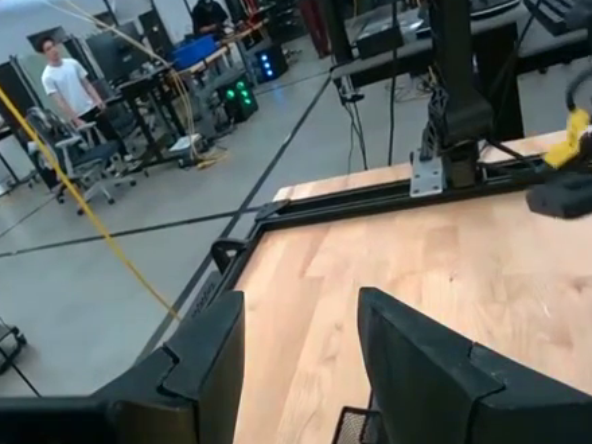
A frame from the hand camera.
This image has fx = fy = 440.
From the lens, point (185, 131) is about 460 cm away.
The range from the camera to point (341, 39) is 115 cm.
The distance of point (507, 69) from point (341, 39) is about 40 cm.
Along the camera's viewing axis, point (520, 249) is 57 cm out.
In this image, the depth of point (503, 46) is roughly 99 cm.
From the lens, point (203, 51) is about 456 cm away.
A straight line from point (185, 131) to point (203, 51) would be 86 cm long.
